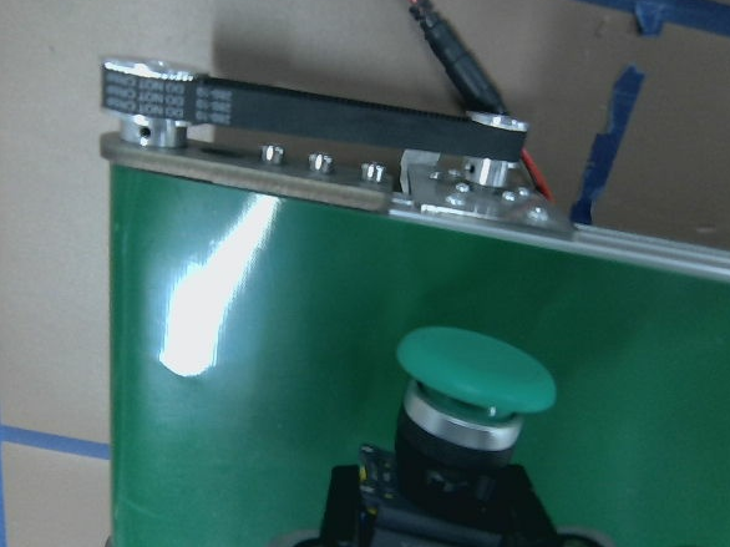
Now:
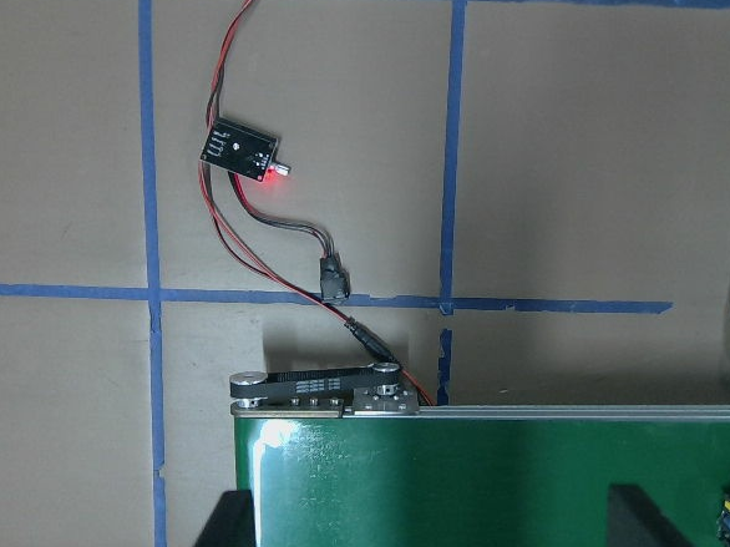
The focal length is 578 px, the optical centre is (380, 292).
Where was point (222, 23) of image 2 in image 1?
out of view
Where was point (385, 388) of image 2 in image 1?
[489, 167]
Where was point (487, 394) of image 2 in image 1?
[669, 229]
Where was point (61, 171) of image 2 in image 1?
out of view
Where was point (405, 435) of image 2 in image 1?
[536, 284]
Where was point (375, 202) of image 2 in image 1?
out of view
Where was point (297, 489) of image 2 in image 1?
[252, 362]
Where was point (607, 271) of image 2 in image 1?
out of view
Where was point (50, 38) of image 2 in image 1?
out of view
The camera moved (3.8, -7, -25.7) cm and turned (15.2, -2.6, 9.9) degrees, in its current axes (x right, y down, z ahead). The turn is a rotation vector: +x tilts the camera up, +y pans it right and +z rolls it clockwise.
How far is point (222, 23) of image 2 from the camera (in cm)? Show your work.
Match in image 1: out of view, so can't triangulate
Estimated depth ≈ 44.7 cm
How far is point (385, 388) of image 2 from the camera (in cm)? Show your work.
Match in image 1: (489, 167)
Lens distortion: small
Without the rotation = (489, 167) rotated by (-15.2, 2.6, -9.9) degrees = (504, 302)
Parallax in x = 504 - 385 = 119 px
Pixels from centre = 504 - 380 = 124 px
Depth = (focal length · move right - pixels from centre · move ahead) / parallax = (578 · 3.8 - 124 · (-25.7)) / 119 = (2196.4 - (-3186.8)) / 119 = 5383.2 / 119 = 45.2 cm
